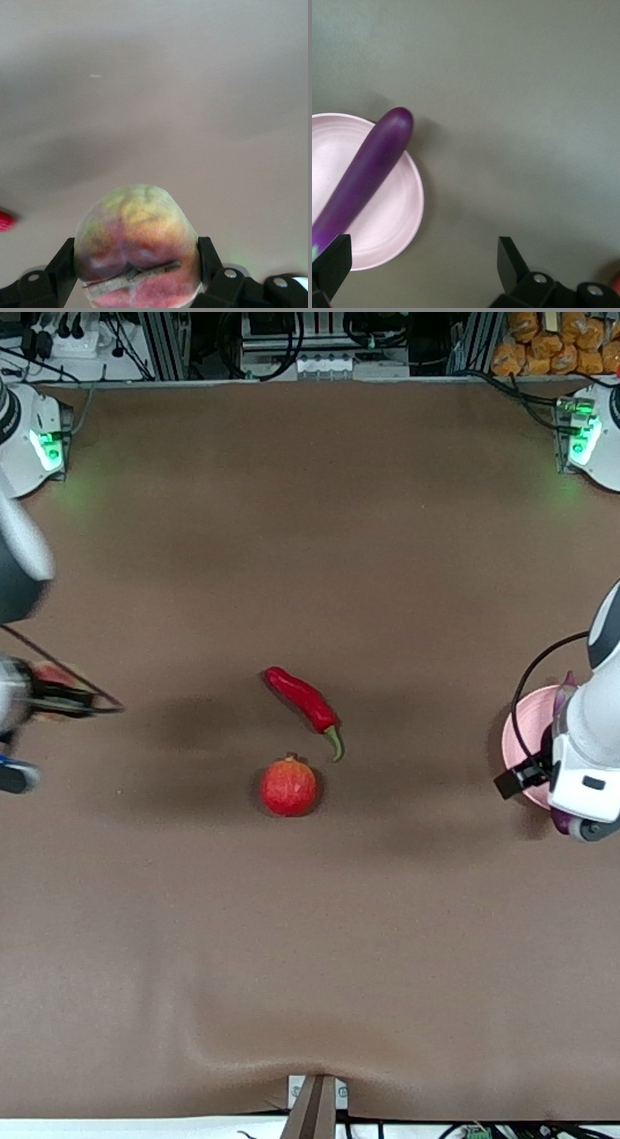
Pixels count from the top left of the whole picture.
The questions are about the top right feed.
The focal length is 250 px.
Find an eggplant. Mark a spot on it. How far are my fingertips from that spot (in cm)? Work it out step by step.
Where the fingertips would meet: pixel (424, 250), depth ≈ 16.4 cm
Eggplant: pixel (364, 179), depth ≈ 25.4 cm
Forward = object depth - fingertip depth = 25.4 - 16.4 = 9.0 cm
Right of the fingertips ≈ -6.7 cm
Down from the fingertips ≈ -3.9 cm
Total distance = sqrt(forward^2 + right^2 + down^2) = sqrt(9.0^2 + (-6.7)^2 + (-3.9)^2) = 11.9 cm
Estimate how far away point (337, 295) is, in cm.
35.7
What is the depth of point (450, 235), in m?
0.331
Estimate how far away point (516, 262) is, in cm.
11.8
